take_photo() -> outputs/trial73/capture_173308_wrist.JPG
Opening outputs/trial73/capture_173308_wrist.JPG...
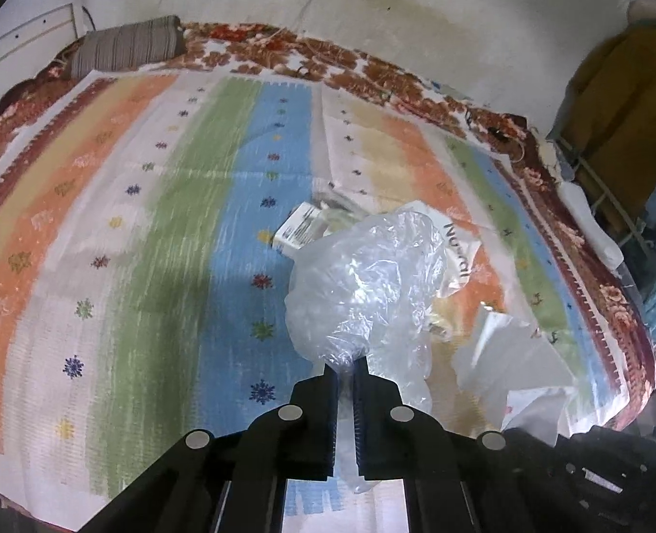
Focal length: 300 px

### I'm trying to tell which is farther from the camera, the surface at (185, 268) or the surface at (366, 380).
the surface at (185, 268)

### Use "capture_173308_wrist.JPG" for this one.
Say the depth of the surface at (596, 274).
roughly 61.7 centimetres

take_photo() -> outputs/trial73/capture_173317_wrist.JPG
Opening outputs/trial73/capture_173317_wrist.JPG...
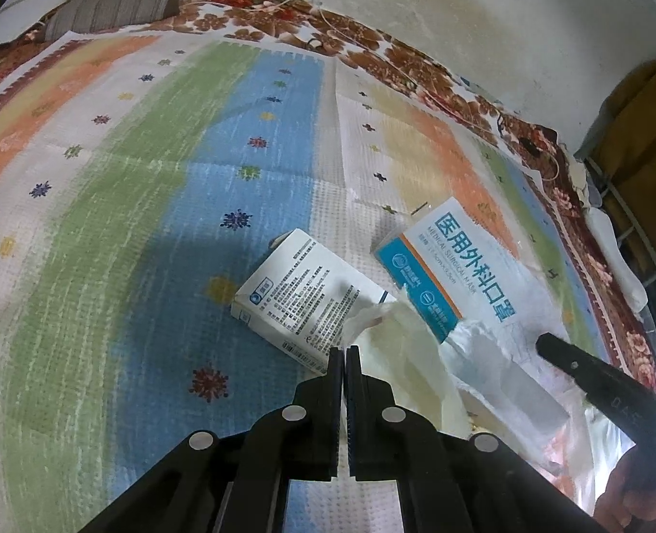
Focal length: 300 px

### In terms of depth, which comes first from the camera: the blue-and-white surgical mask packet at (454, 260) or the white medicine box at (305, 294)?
the white medicine box

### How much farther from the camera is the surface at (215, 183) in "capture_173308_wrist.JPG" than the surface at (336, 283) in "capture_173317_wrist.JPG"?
18.5 centimetres

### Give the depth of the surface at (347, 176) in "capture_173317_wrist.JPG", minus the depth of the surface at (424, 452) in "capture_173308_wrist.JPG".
24.3 centimetres

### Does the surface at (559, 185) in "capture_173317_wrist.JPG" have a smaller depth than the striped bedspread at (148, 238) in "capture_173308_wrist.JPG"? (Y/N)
N

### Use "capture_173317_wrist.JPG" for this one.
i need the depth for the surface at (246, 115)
roughly 30.7 centimetres

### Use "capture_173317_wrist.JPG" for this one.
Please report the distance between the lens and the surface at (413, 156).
roughly 39.3 centimetres

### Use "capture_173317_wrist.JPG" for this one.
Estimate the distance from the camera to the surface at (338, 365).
roughly 10.6 centimetres

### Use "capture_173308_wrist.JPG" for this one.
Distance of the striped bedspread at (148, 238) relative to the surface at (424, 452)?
roughly 33.9 centimetres

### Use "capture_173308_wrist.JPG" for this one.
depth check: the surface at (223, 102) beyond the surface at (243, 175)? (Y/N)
Y

